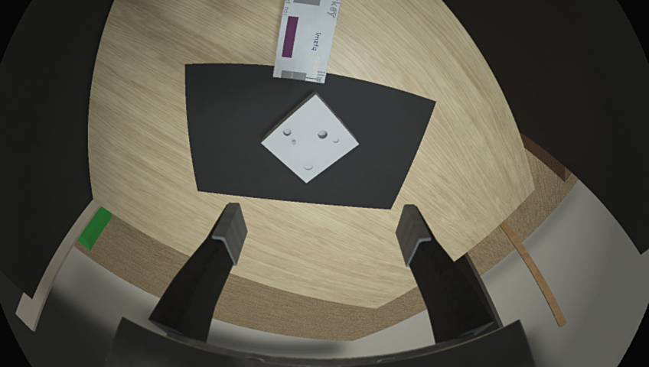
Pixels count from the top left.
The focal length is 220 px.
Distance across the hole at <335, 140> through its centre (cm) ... 1.0
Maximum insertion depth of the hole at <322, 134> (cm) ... 1.4
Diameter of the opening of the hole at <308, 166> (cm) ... 1.7
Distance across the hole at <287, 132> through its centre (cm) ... 1.4
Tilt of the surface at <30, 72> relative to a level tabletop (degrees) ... 90
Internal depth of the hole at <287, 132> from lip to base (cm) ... 1.0
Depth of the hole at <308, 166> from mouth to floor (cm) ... 0.3
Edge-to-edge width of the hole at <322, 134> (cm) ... 1.6
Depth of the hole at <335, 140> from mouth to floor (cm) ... 0.4
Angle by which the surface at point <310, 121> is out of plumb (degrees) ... 90
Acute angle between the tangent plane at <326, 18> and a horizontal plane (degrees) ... 0
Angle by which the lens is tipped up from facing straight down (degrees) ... 37
